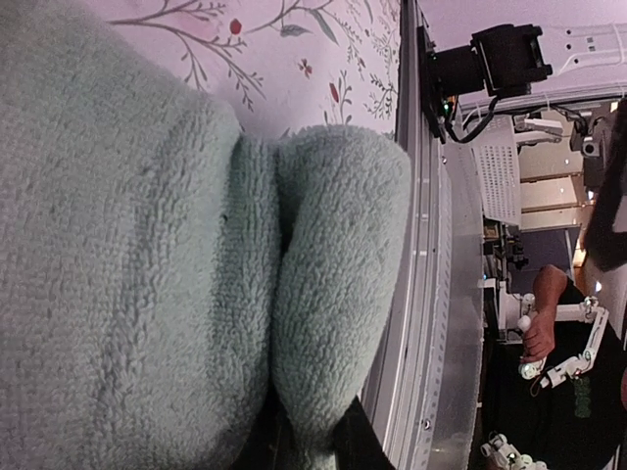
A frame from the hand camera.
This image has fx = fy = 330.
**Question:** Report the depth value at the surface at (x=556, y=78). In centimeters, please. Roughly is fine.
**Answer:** About 51 centimeters.

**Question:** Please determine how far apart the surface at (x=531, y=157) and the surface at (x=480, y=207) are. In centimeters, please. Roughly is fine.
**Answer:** Just about 462 centimeters.

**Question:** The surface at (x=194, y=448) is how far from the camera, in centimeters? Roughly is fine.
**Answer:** It's about 6 centimeters away.

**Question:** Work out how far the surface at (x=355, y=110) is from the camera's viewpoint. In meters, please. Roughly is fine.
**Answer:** That's 0.18 meters.

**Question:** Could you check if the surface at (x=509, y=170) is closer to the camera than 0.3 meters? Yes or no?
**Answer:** No

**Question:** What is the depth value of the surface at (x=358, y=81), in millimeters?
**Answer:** It's about 191 millimeters away.

